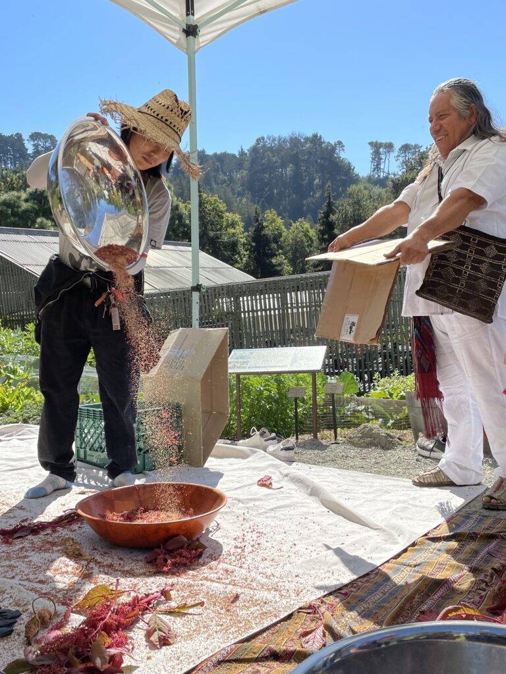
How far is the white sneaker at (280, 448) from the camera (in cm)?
362.3
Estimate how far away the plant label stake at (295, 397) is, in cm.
432.4
